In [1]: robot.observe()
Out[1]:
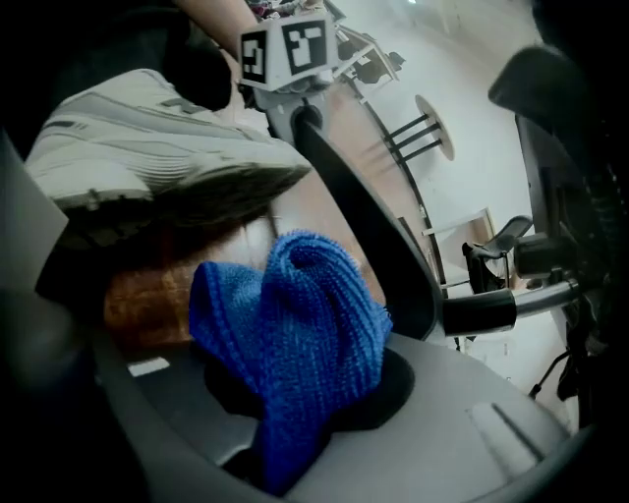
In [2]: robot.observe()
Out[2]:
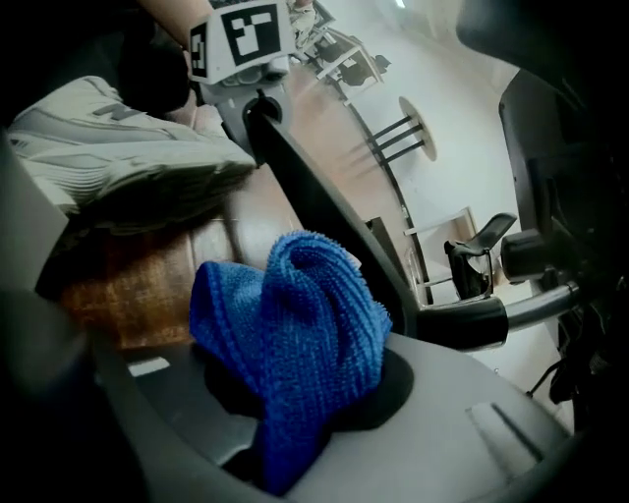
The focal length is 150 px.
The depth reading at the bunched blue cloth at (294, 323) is 6.0 cm.
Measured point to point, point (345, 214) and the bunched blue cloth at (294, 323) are 10.8 cm apart.
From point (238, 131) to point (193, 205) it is 11.3 cm.
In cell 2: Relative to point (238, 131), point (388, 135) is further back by 170.5 cm.
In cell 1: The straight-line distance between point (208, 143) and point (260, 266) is 14.5 cm.
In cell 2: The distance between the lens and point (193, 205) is 11.2 cm.
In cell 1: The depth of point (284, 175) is 12.2 cm.
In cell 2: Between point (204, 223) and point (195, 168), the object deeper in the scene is point (204, 223).
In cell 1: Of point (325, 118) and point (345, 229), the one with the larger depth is point (345, 229).
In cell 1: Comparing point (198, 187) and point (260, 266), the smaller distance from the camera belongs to point (198, 187).
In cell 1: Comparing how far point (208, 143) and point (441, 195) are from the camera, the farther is point (441, 195).
